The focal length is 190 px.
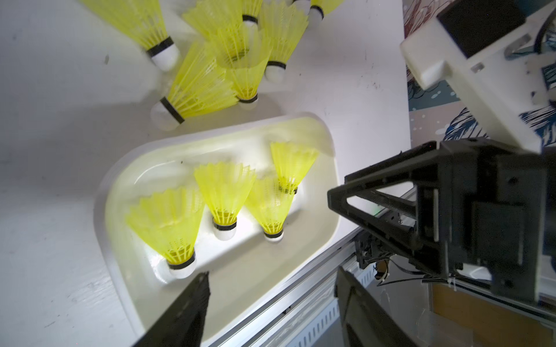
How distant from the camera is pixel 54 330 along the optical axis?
153 millimetres

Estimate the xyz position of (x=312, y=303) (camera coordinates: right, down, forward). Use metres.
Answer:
(0.063, 0.212, 0.329)

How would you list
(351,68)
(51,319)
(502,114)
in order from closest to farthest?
(502,114)
(51,319)
(351,68)

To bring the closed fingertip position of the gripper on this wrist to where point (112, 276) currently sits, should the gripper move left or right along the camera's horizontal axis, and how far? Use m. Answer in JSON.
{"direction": "left", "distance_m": 0.105}

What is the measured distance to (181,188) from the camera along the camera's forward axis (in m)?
0.204

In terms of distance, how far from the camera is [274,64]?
249mm

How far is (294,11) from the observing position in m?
0.228

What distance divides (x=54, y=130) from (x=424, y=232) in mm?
268

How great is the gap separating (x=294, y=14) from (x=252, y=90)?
10.4 cm

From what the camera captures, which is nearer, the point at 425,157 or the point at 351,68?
the point at 425,157

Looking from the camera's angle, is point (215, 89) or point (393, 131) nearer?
point (215, 89)

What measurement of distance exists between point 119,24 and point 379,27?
1.711ft

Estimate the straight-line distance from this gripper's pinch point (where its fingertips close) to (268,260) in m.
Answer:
0.152

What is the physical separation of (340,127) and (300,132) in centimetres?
15.2

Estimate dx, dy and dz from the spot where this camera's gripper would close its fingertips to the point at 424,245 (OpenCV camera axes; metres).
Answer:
(0.086, -0.009, 0.017)

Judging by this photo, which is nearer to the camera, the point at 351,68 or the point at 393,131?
the point at 351,68

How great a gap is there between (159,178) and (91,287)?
10.0cm

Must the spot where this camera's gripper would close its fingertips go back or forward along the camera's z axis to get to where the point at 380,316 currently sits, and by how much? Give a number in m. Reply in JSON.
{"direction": "back", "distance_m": 0.029}

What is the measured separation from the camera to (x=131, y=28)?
0.160 m

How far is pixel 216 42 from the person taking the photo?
0.651ft

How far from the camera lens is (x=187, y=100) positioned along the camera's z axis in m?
0.179

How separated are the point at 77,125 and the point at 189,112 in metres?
0.087

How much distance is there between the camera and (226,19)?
0.627ft

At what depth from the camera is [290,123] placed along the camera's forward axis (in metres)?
0.227

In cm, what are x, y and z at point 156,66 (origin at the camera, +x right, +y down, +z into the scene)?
(-11.7, -9.6, 19.1)

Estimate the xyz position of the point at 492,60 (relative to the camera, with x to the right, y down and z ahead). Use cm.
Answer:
(10.7, -5.1, 9.5)

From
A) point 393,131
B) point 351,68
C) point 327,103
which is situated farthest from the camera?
point 393,131
